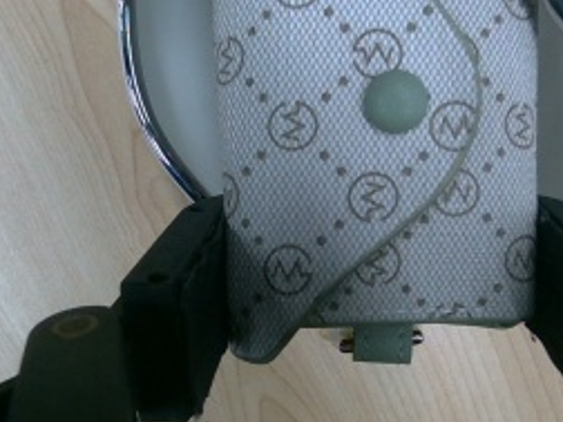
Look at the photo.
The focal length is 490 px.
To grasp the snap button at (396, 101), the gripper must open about 1 cm.
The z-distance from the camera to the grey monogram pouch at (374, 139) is 8 cm.
